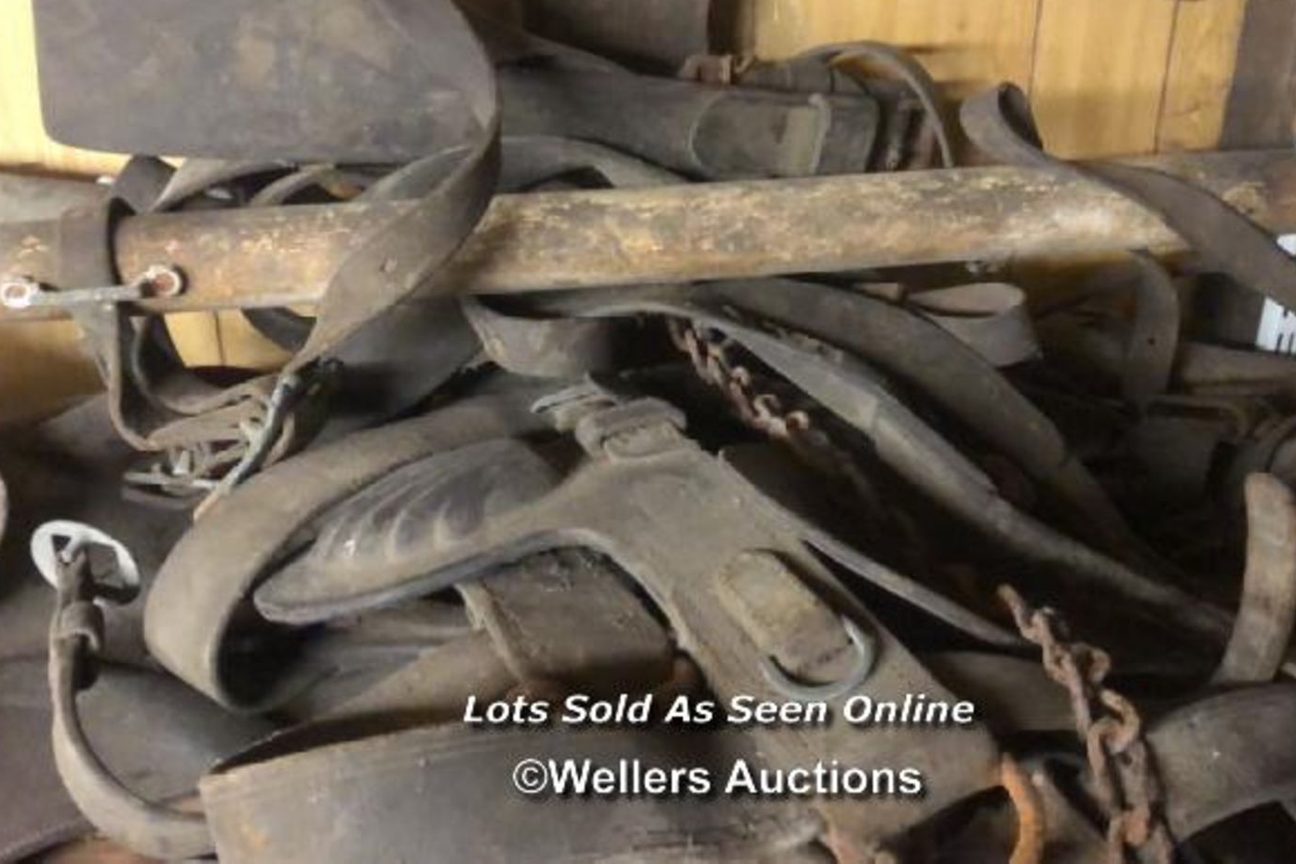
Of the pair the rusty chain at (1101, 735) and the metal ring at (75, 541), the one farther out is the metal ring.
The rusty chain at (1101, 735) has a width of 2.8 centimetres.
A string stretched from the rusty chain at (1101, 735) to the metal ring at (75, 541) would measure 59.5 centimetres.
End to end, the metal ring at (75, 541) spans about 7.0 centimetres.
